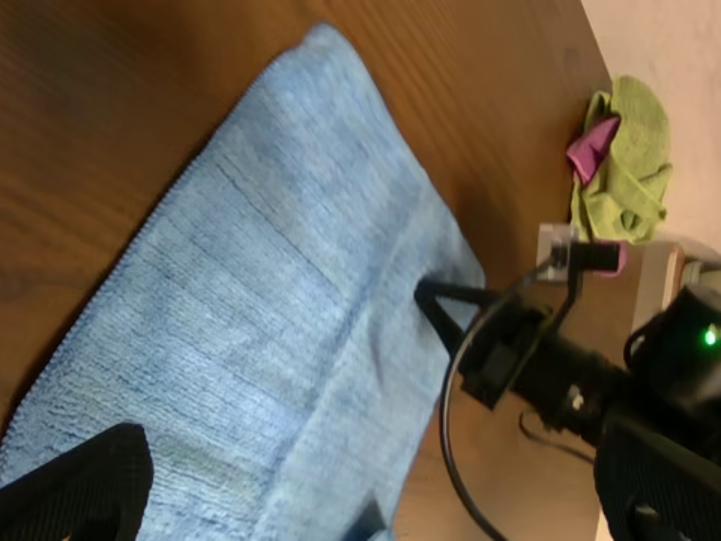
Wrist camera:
Q1. Of the two, the spot at pixel <696, 140> and the spot at pixel <110, 421>, which one is farther back?
A1. spot at pixel <696, 140>

Q2. What is the true 3D distance from the spot at pixel <140, 316> to the spot at pixel <320, 209>? [cm]
A2. 12.7

Q3. How far away from the viewer does the spot at pixel <140, 316> sit? [cm]
A3. 23.3

Q4. Pick the nearer of the spot at pixel <544, 155> and the spot at pixel <41, 290>.
A4. spot at pixel <41, 290>

Q5. I'd like to know which is nearer the camera: the spot at pixel <95, 338> or the spot at pixel <320, 209>.
A5. spot at pixel <95, 338>

Q6. Based on this photo, what's the distance between the spot at pixel <110, 421> and the spot at pixel <544, 155>? [cm]
A6. 52.3

